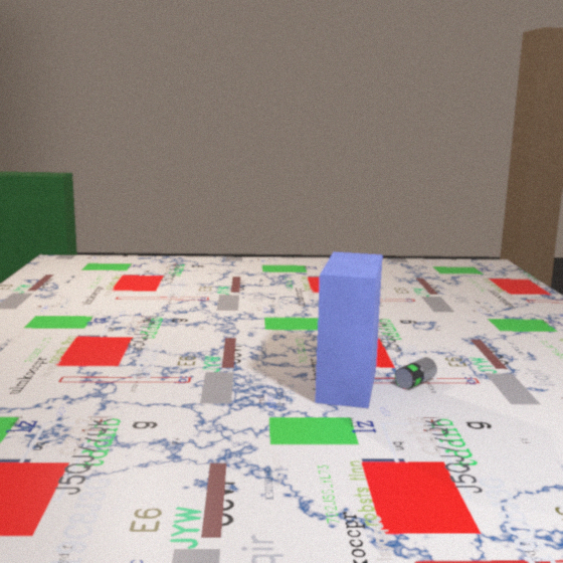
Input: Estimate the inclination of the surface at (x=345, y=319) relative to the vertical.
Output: 0 degrees
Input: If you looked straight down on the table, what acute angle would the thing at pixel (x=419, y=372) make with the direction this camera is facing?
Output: 44 degrees
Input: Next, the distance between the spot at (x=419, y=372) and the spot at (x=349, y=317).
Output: 13.2 cm
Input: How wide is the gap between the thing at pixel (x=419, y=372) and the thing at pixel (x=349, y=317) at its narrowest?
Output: 2.4 cm
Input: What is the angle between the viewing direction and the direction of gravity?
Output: 75 degrees
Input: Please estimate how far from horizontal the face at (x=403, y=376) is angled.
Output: 90 degrees
